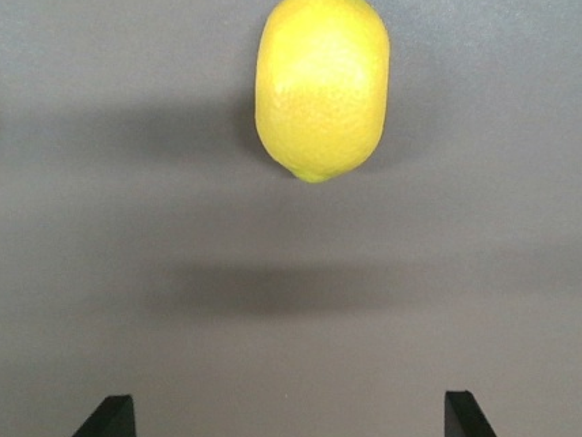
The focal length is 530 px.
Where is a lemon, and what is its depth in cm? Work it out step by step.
Location: (324, 48)
Edge pixels: (258, 70), (386, 79)
Span in pixels = √((386 − 258)² + (79 − 70)²) = 128 px
Real span ≈ 5.3 cm
Distance from the camera = focal length × real span ÷ span in pixels = 530 × 5.3 ÷ 128 = 21.9 cm
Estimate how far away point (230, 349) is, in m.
0.31
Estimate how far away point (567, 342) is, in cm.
30.3
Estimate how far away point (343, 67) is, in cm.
20.5
